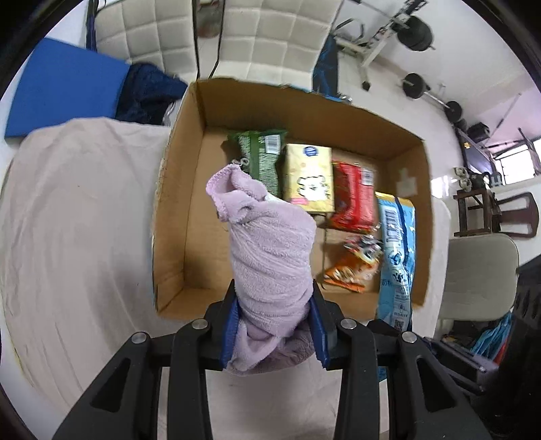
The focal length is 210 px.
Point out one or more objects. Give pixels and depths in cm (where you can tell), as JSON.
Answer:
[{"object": "rolled lilac towel", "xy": [270, 257], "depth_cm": 8.7}, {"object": "green packet", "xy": [262, 158], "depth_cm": 25.9}, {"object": "pale cloth-covered table", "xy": [74, 216]}, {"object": "red packet", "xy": [353, 196], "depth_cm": 28.4}, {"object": "yellow packet", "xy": [307, 179], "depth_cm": 26.2}, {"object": "blue mat", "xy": [64, 88]}]

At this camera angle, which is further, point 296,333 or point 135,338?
point 296,333

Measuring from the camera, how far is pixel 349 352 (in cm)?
6.3

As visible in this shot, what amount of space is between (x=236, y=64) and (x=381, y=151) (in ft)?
2.778

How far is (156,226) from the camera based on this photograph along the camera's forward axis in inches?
6.44

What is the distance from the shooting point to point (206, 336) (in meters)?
0.070

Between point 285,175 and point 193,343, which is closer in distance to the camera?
point 193,343

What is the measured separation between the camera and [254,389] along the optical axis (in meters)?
0.266

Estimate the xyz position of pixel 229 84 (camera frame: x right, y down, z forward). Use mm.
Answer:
(-48, -166, 187)

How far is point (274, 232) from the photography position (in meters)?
0.088

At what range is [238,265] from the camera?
3.56 inches

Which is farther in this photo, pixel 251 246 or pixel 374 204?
pixel 374 204

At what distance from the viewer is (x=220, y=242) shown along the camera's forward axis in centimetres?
27.3

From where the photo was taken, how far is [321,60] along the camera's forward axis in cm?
107.6

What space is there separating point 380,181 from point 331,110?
0.557 feet

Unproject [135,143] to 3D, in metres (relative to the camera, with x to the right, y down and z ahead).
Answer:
(-0.212, -0.139, 0.249)

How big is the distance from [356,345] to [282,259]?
46 millimetres

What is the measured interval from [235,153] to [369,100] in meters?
1.643
